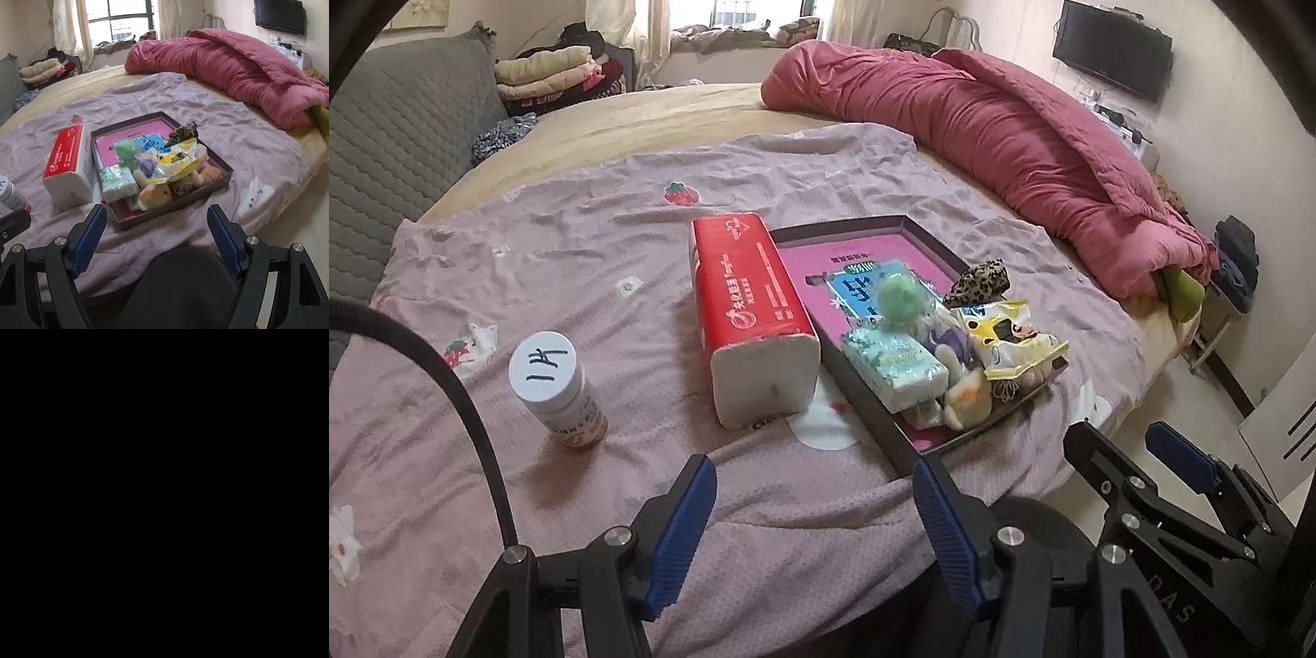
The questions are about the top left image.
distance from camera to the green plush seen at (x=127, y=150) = 29 cm
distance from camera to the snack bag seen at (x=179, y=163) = 23 cm
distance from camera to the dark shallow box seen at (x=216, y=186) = 29 cm
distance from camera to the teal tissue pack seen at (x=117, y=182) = 25 cm
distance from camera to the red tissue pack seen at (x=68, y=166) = 25 cm
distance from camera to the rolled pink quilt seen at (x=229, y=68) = 60 cm
